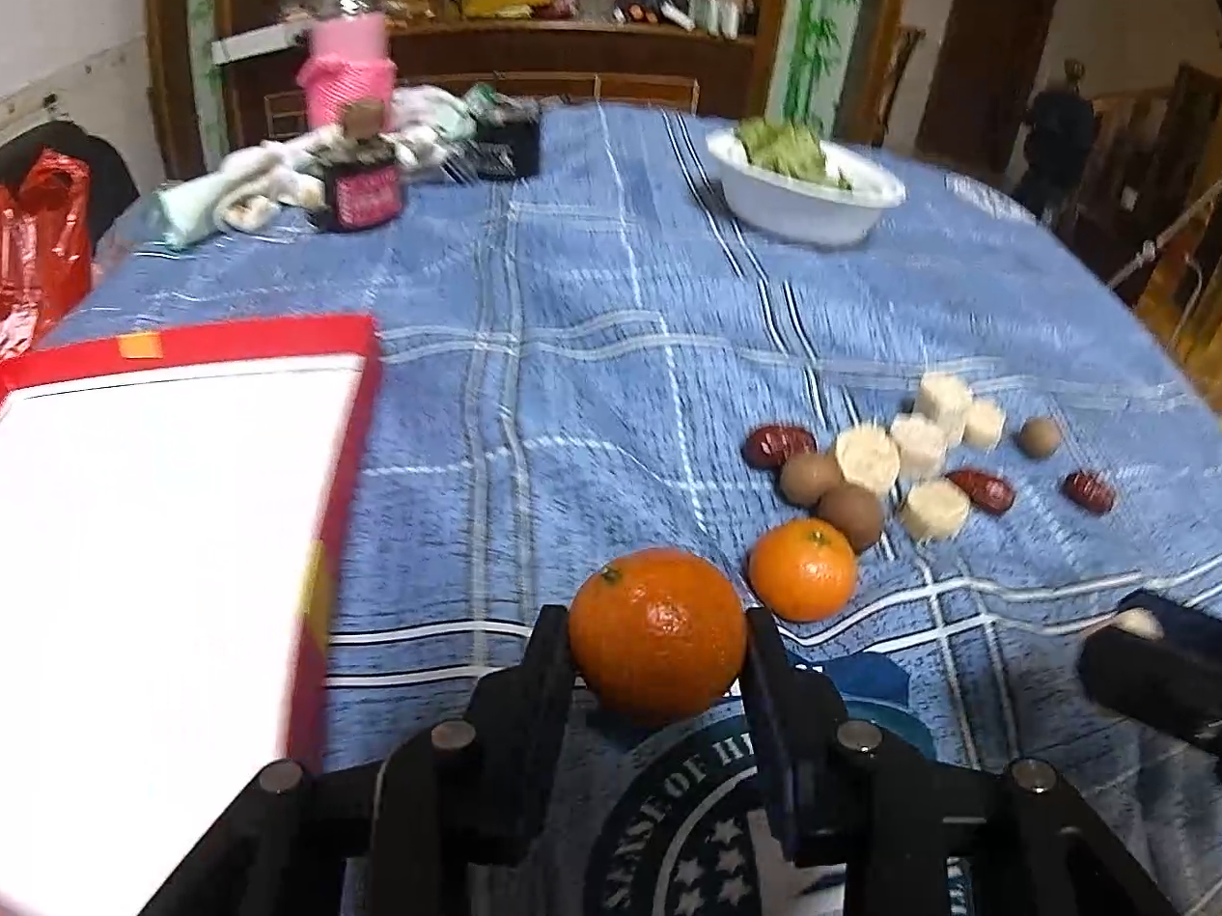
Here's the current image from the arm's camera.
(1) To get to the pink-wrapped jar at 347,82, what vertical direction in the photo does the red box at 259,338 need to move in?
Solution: up
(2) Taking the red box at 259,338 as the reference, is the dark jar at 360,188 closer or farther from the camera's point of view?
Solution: farther
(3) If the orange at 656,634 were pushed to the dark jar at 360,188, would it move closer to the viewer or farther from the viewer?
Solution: farther
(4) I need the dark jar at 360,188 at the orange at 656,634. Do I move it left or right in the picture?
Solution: right
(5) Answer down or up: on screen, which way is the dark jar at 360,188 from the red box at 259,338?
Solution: up
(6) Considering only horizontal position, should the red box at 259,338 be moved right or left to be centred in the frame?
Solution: right
